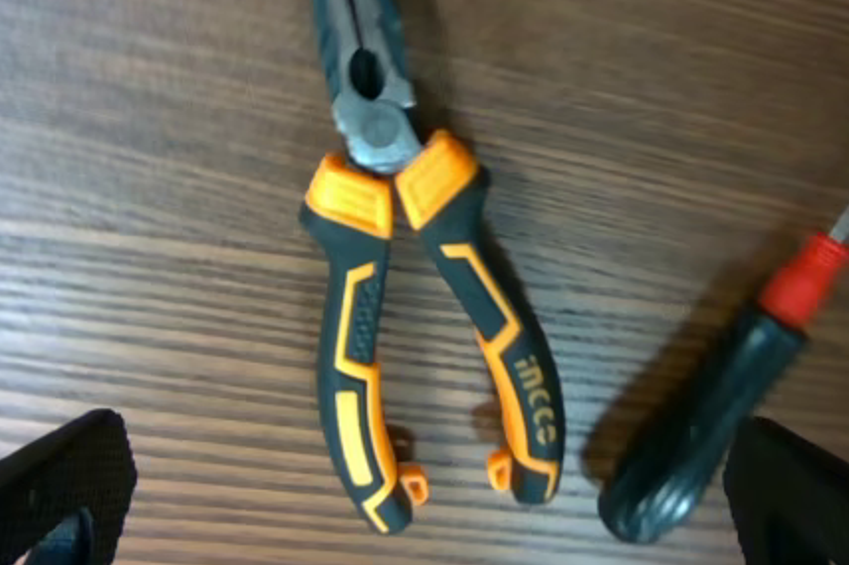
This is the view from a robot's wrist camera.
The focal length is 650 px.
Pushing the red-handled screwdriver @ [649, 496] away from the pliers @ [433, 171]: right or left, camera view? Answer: right
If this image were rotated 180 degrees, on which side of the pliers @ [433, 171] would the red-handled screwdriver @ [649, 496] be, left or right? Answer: left
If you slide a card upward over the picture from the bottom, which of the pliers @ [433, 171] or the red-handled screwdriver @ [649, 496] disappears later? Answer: the pliers
